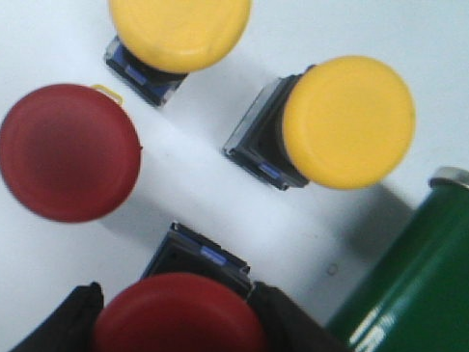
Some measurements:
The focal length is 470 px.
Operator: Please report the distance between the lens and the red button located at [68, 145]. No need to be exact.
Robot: 0.13 metres.
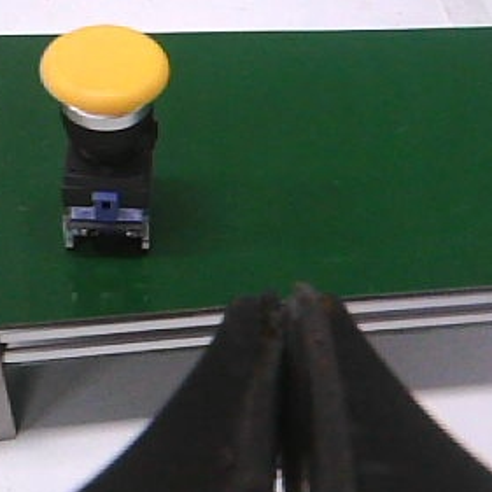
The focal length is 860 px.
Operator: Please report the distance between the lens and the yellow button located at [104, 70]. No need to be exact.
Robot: 0.26 metres.
